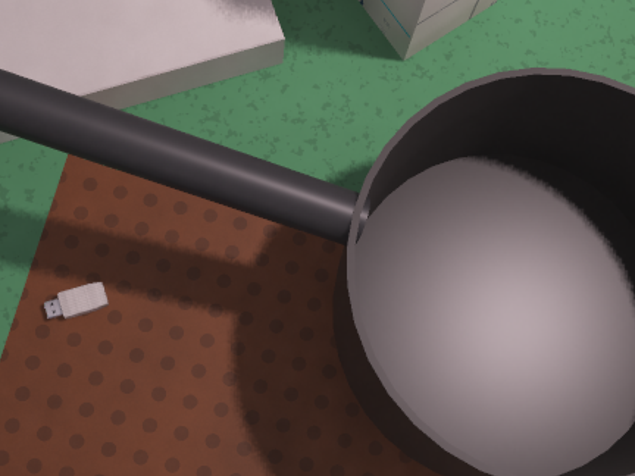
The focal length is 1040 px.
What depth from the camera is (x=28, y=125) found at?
1.249 feet

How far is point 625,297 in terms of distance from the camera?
0.495 metres

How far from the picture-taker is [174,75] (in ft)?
1.603

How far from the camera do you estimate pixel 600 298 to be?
49.4 centimetres

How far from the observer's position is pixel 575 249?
0.499 m

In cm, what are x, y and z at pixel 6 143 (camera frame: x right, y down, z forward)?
(-14.6, -4.5, 49.7)

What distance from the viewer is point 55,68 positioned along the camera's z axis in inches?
18.82

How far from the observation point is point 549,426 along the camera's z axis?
476 millimetres

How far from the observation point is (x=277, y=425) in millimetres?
472

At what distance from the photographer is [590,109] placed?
44.6 centimetres
